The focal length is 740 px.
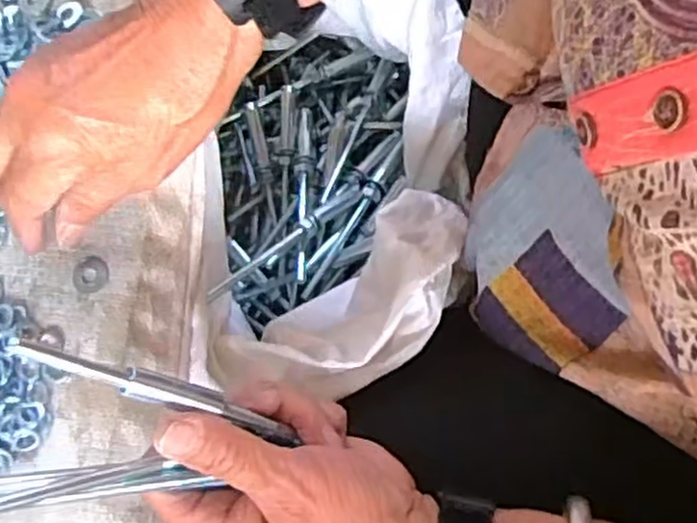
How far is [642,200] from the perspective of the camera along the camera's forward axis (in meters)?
0.253

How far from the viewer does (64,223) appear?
336 mm

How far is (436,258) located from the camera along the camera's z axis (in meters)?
0.388

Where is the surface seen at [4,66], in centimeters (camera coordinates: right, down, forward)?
(-18.5, -10.4, 38.6)

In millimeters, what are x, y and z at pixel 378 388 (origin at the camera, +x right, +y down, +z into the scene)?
(15, 64, 372)

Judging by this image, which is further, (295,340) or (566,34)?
(295,340)

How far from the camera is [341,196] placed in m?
0.518

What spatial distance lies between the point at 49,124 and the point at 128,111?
0.102 ft

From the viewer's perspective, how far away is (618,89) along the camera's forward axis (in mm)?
248

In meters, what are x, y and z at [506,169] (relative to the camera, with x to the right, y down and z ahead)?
(0.081, -0.047, 0.383)

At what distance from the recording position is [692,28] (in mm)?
221

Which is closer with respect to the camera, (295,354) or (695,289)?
(695,289)

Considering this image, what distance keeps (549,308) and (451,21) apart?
209 mm

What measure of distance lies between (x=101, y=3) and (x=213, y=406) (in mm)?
245

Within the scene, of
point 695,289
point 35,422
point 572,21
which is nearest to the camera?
point 695,289

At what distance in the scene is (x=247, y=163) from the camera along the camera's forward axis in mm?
551

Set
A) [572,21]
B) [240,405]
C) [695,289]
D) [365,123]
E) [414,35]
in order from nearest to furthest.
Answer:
[695,289] → [572,21] → [240,405] → [414,35] → [365,123]

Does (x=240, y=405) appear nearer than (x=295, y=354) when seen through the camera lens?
Yes

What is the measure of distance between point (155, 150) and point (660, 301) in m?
0.206

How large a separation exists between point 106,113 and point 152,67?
0.086ft

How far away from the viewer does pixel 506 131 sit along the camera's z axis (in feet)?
1.276

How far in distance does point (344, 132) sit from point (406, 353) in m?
0.224

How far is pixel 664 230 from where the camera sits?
24.2 cm
